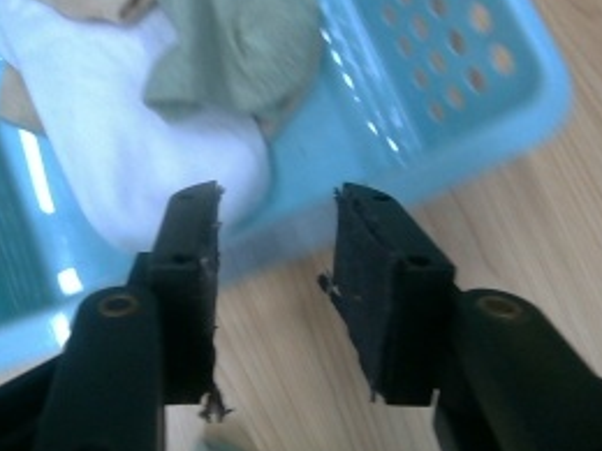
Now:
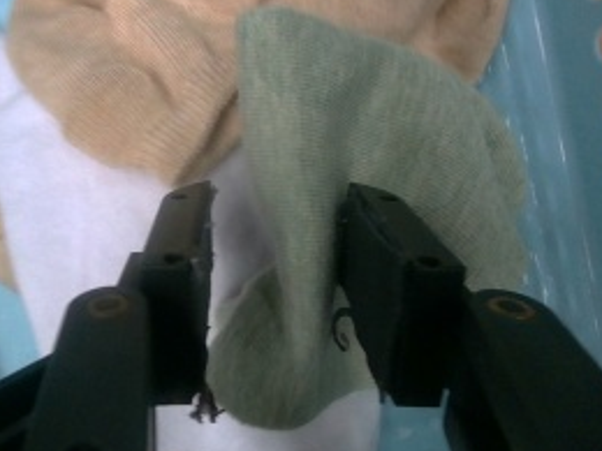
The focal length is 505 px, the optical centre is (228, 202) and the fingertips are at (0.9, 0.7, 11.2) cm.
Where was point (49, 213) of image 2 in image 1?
[49, 62]
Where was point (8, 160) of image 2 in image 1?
[20, 37]
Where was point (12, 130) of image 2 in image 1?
[22, 20]
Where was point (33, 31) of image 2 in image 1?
out of view
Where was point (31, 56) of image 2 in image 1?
out of view
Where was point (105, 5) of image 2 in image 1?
out of view
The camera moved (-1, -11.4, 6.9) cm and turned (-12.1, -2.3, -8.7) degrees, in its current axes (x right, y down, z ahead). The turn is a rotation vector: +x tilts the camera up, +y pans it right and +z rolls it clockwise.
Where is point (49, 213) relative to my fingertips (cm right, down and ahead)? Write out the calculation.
Same point in image 1: (49, 62)
Lens distortion: small
Corrected for the turn = (49, 62) rotated by (12.1, 2.3, 8.7) degrees = (90, -86)
Parallax in y = -86 - 213 = -299 px
Pixels from centre = -86 - 202 = -288 px
Depth = (focal length * move down - pixels from centre * move ahead) / parallax = (505 * (-11.4) - (-288) * 6.9) / (-299) = (-5757 - (-1987.2)) / (-299) = -3769.8 / (-299) = 12.6 cm
Right of the camera = (x - centre x) * depth / focal length = (49 - 228) * 12.6 / 505 = -4.5 cm
Down from the camera = (y - centre y) * depth / focal length = (213 - 202) * 12.6 / 505 = 0.3 cm
From the fingertips = (right, down, depth) - fingertips = (-4.5, 0.3, 12.6) - (0.9, 0.7, 11.2) = (-5.4, -0.4, 1.4) cm
Between the fingers? no
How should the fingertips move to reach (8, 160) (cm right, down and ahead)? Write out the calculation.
Same point in image 1: (20, 37)
Lens distortion: small
Corrected for the turn = (20, 37) rotated by (12.1, 2.3, 8.7) degrees = (61, -120)
Parallax in y = -120 - 160 = -280 px
Pixels from centre = -120 - 202 = -322 px
Depth = (focal length * move down - pixels from centre * move ahead) / parallax = (505 * (-11.4) - (-322) * 6.9) / (-280) = (-5757 - (-2221.8)) / (-280) = -3535.2 / (-280) = 12.6 cm
Right of the camera = (x - centre x) * depth / focal length = (8 - 228) * 12.6 / 505 = -5.5 cm
Down from the camera = (y - centre y) * depth / focal length = (160 - 202) * 12.6 / 505 = -1.0 cm
From the fingertips = (right, down, depth) - fingertips = (-5.5, -1.0, 12.6) - (0.9, 0.7, 11.2) = (-6.4, -1.7, 1.4) cm
Between the fingers? no
